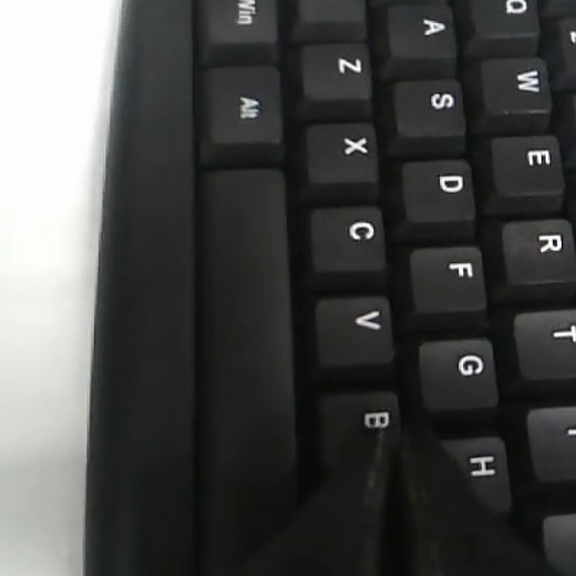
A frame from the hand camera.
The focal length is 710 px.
Would the hand remain short of the keyboard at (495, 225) following a 2.2 cm forward move along its axis? Return a boolean.
true
is the keyboard left of the jaws
Return a boolean.
false
Do we move right or left to line up with the key at (242, 97)?
left
My hand camera: how far up or down to the keyboard from my aim? A rough figure will do.
4 cm up
Looking down the gripper's axis, how far ahead of the tips is the key at (242, 97)? A rough figure will do.
6 cm
